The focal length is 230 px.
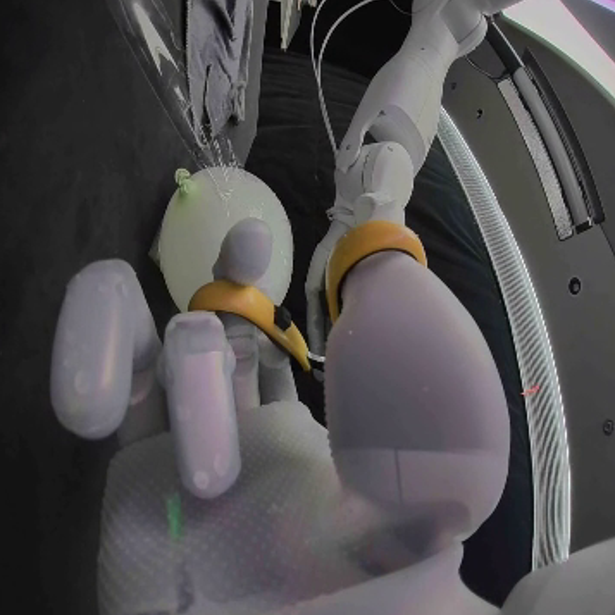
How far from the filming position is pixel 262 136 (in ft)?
3.84

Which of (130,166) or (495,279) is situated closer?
(130,166)

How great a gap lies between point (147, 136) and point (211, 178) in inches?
2.98

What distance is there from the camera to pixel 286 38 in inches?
42.77

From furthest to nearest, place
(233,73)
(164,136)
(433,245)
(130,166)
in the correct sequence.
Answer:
(433,245), (233,73), (164,136), (130,166)

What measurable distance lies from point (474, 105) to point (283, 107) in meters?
1.67

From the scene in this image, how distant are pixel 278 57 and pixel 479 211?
82.86 inches

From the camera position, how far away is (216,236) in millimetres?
189

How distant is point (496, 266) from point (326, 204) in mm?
1302

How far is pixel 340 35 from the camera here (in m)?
1.69

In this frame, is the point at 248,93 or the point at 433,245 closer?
the point at 248,93

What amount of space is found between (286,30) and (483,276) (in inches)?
71.38

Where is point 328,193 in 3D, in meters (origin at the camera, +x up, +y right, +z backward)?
(0.460, 0.107, -1.119)

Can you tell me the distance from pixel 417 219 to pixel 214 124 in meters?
1.28

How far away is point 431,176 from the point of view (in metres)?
1.54

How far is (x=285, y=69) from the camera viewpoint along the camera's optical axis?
1.61 meters

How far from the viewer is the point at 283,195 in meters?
1.03

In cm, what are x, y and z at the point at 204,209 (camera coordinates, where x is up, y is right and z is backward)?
(6.8, -9.0, -18.3)

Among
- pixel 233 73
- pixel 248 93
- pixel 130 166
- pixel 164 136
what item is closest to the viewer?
pixel 130 166

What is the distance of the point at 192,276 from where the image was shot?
19.8cm

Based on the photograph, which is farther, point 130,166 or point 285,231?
point 285,231

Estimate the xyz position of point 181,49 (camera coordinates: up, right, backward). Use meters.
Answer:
(0.225, -0.136, -0.167)

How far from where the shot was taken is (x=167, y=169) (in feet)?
0.71
